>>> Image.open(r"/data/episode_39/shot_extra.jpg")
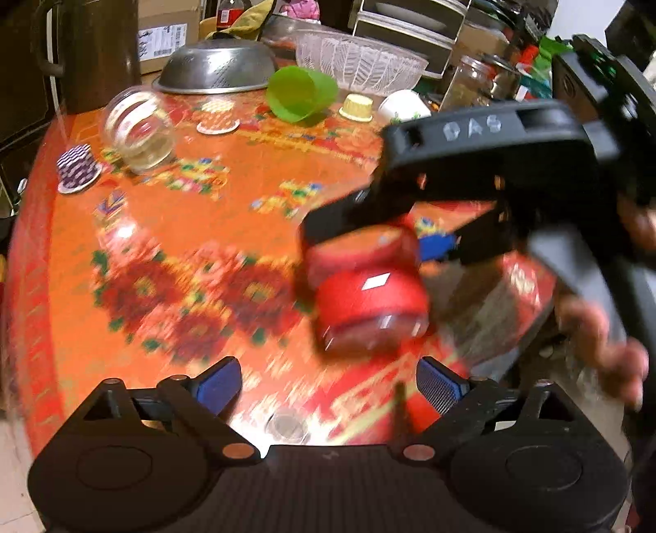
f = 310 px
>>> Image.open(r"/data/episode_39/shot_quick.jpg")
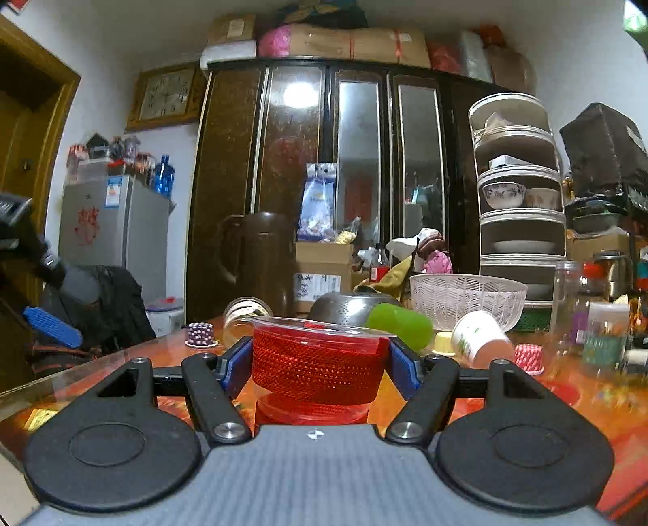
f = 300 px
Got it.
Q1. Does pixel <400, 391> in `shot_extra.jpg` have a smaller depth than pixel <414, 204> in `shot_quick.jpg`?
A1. yes

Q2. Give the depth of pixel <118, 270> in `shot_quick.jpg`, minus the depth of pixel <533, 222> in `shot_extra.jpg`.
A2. 920 millimeters

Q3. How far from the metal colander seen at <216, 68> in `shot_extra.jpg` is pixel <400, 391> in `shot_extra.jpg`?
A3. about 498 millimeters

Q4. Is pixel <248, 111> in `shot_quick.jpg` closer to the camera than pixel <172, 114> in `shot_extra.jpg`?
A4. no

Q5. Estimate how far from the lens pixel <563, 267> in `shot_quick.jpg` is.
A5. about 374 millimeters

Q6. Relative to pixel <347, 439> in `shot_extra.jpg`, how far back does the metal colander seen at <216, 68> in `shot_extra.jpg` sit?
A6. about 210 millimeters

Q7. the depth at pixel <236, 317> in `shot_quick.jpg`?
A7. about 377 millimeters

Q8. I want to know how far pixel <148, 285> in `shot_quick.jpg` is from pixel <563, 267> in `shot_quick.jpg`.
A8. about 1786 millimeters

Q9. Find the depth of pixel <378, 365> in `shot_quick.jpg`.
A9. about 112 millimeters

